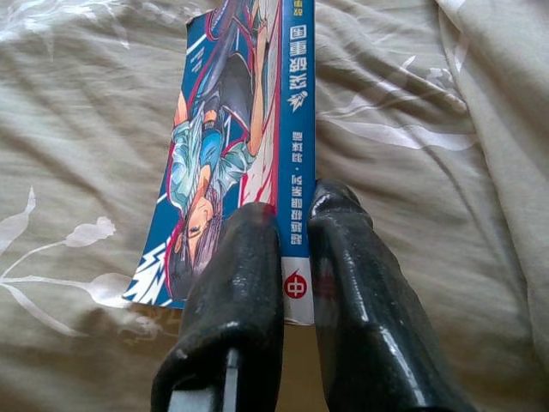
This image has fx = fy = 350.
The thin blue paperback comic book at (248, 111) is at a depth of 158 mm.
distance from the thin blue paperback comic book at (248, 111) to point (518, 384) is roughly 177 mm
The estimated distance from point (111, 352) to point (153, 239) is 59 mm.
